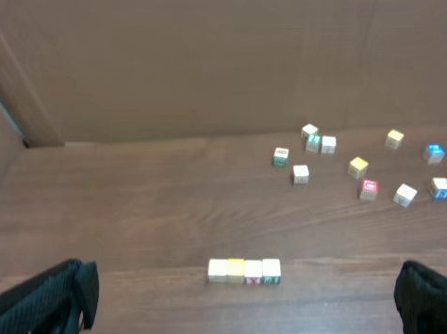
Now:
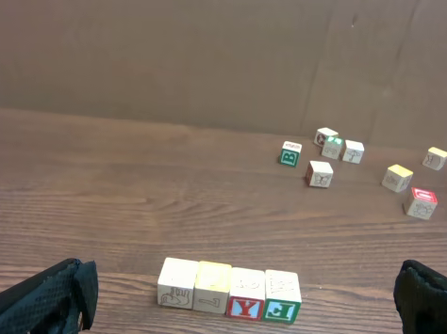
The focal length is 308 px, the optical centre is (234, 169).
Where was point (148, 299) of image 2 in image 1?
[204, 280]
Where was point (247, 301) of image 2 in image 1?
[253, 278]
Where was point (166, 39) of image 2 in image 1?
[176, 82]
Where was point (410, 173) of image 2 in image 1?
[366, 164]
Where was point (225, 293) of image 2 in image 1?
[242, 275]
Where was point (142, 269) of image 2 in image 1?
[197, 263]
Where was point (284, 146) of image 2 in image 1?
[275, 153]
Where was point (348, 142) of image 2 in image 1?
[324, 139]
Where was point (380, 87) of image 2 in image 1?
[347, 89]
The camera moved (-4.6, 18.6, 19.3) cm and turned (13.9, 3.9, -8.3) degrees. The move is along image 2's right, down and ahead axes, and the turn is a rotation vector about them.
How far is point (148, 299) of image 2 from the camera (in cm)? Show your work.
Match in image 1: (204, 280)
Lens distortion: small
With the camera's turn undone = (204, 280) rotated by (-13.9, -3.9, 8.3) degrees = (153, 368)
Shift in y = 368 - 299 = 69 px
Pixels from centre = 368 - 169 = 199 px
Depth = (focal length × move down - pixels from centre × move ahead) / shift = (308 × 18.6 - 199 × 19.3) / 69 = (5728.8 - 3840.7) / 69 = 1888.1 / 69 = 27.4 cm
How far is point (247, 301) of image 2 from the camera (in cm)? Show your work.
Match in image 1: (253, 278)
Lens distortion: small
With the camera's turn undone = (253, 278) rotated by (-13.9, -3.9, 8.3) degrees = (209, 372)
Shift in y = 372 - 301 = 71 px
Pixels from centre = 372 - 169 = 203 px
Depth = (focal length × move down - pixels from centre × move ahead) / shift = (308 × 18.6 - 203 × 19.3) / 71 = (5728.8 - 3917.9) / 71 = 1810.9 / 71 = 25.5 cm
